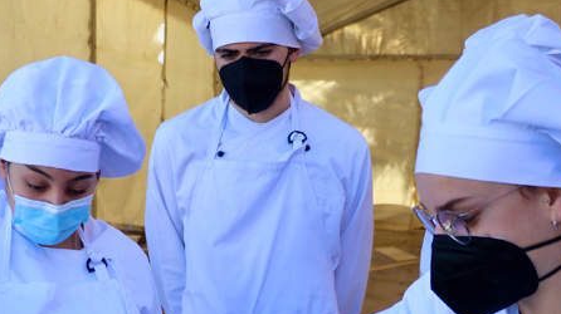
Operator: Range to the black face mask @ (489, 273)? Measure in meters. No need to be exact.
Robot: I'd estimate 1.4 m.
Operator: Range to the surface at (554, 299)? Measure in meters. No need to be exact.
Robot: I'd estimate 1.4 m.
Operator: Range to the eyeglasses @ (454, 219)? Measure in meters. No need to be exact.
Robot: I'd estimate 1.4 m.
Operator: Range to the chef hat @ (535, 121)? Measure in meters. No need to be exact.
Robot: I'd estimate 1.3 m.
Operator: Range to the surface at (554, 199)? Measure in meters. No need to be exact.
Robot: I'd estimate 1.4 m.
Operator: Range to the surface at (33, 131)? Measure in meters. No need to be exact.
Robot: I'd estimate 1.8 m.
Operator: Give the 3D distance separating the chef hat @ (535, 121) and the black face mask @ (489, 273). Measure in meters. No need to be exact.
Robot: Estimated: 0.2 m.
Operator: depth from camera for the surface at (81, 289)
Measure in meters. No need to be exact.
Robot: 1.9 m or so.
